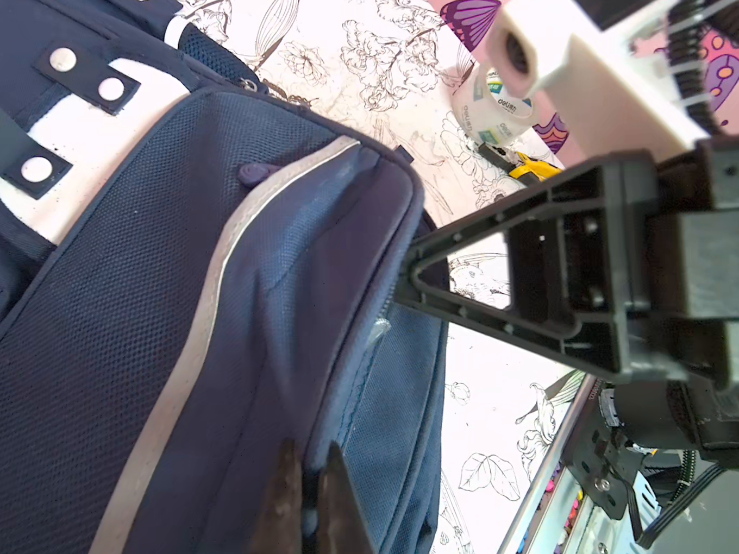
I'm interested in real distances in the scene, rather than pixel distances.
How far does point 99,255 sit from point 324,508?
0.137 metres

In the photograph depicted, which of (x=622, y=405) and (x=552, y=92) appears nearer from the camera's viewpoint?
(x=552, y=92)

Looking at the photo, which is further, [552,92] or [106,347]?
[552,92]

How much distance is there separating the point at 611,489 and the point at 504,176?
33.9 centimetres

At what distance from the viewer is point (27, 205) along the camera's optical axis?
0.145 metres

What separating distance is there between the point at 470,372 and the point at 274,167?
0.975 ft

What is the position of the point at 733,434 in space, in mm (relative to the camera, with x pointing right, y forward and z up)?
(274, 342, -111)

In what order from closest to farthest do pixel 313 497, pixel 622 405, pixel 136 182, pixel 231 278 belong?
pixel 313 497 → pixel 231 278 → pixel 136 182 → pixel 622 405

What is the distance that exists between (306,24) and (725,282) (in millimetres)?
471

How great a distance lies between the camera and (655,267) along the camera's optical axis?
122 millimetres

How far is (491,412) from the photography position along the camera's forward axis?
38.1 cm

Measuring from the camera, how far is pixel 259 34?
393 millimetres

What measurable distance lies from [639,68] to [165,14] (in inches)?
10.30

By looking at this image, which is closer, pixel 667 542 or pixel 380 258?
pixel 380 258

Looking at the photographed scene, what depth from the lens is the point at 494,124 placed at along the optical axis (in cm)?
49.0

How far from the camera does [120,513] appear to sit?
0.111 m

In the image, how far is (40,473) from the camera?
0.114 meters

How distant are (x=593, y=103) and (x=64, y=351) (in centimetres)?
21.8

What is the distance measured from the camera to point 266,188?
14.4 centimetres

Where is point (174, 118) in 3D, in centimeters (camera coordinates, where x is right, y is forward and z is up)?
(-10.0, 16.9, 7.6)

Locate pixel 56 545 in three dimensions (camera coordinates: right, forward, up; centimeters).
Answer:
(-10.2, 10.9, -8.3)

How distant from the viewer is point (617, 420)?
0.432 metres

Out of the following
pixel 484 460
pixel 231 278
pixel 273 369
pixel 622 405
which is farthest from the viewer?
pixel 622 405
